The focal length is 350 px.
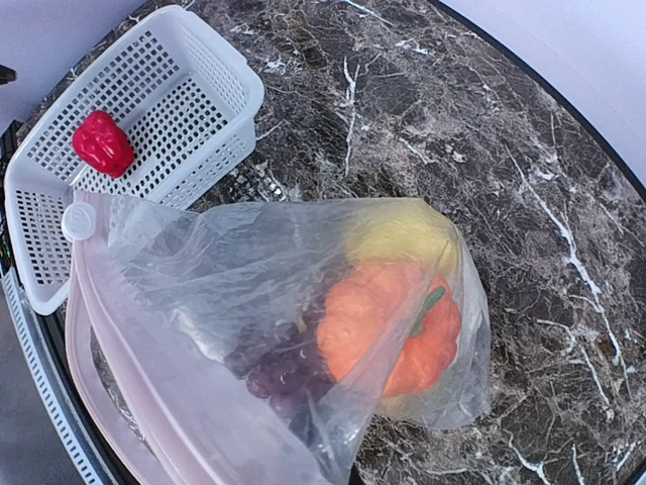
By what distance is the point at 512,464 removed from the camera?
0.883 feet

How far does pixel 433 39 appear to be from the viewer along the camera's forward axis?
384mm

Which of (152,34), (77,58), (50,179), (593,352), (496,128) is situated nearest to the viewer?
(593,352)

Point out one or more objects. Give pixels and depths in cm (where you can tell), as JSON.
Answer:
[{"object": "bag", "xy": [203, 274]}, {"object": "basket", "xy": [132, 121], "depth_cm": 43.7}, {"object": "orange fruit", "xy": [392, 319]}, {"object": "pinkish zipper", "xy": [102, 345]}]

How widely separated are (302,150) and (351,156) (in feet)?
0.187

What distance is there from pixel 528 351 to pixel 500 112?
0.269 meters

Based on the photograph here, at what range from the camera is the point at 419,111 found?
14.43 inches

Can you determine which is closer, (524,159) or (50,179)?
(524,159)

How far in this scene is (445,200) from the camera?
341mm

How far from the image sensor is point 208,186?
372 mm

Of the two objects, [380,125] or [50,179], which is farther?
[50,179]

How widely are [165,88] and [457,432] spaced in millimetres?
566

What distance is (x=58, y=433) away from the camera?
0.365 meters

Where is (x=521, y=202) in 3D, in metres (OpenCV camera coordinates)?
(0.223, -0.044, 0.324)

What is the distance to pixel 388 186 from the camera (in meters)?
0.355

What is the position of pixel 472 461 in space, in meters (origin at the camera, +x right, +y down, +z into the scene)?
(0.163, 0.222, 0.279)

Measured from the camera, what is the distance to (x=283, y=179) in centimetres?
37.9

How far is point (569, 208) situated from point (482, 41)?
0.245 m
